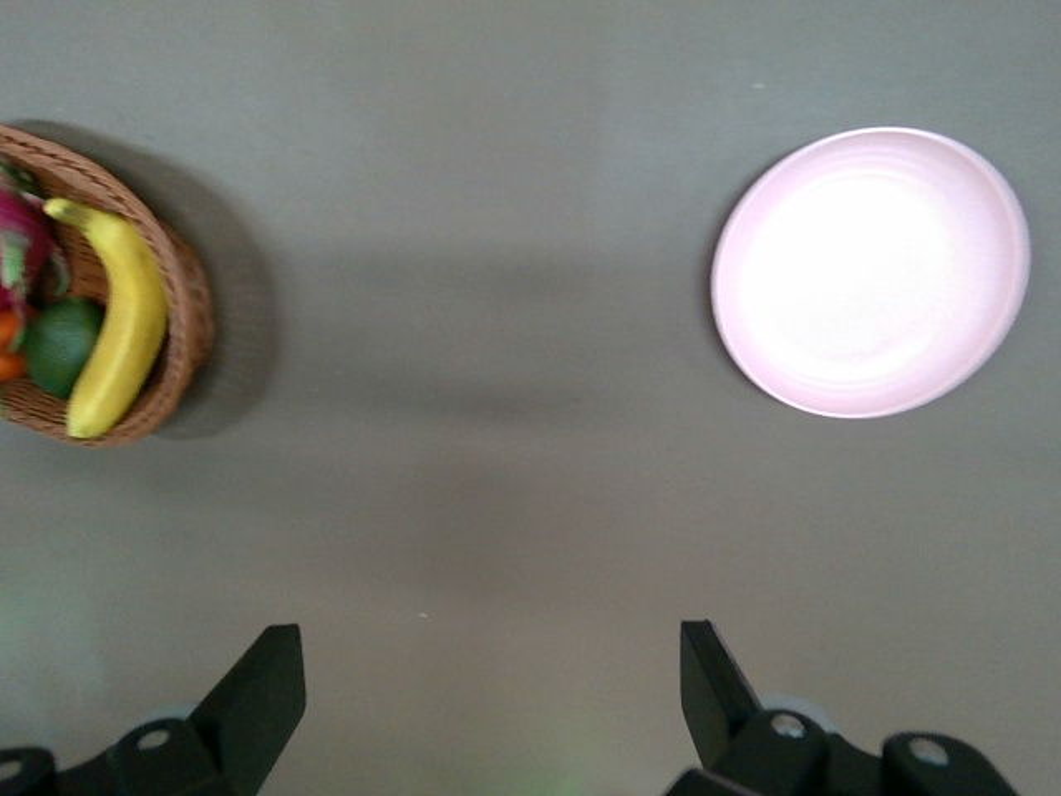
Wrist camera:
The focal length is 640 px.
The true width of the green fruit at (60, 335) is 59 mm.
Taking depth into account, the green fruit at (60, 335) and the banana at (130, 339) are 60 mm apart.
